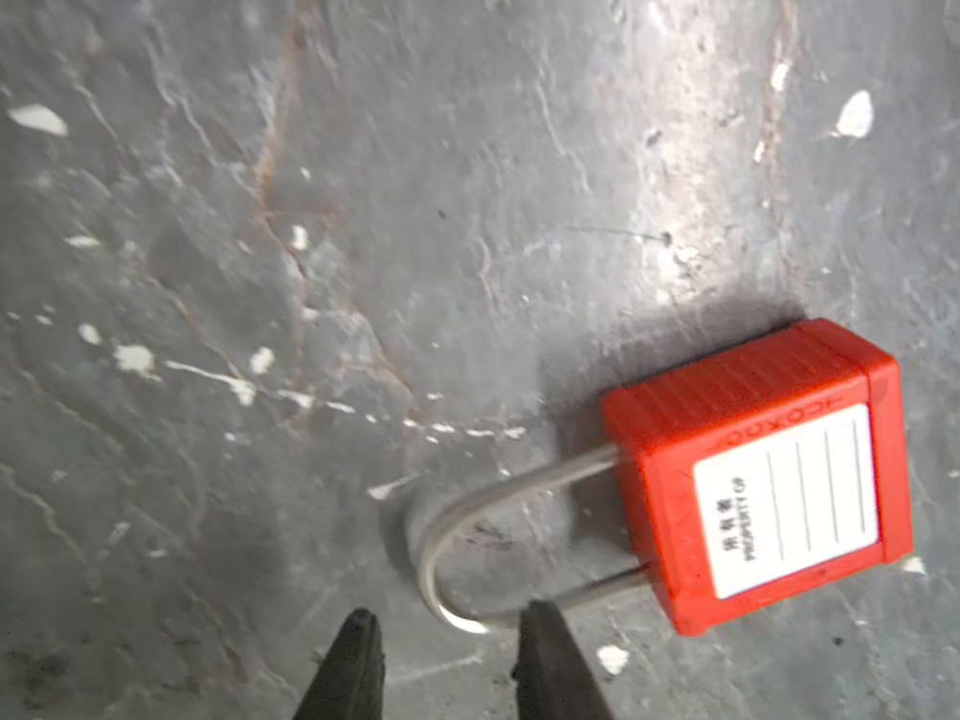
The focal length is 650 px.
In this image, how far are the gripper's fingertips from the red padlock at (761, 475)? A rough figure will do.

2 in

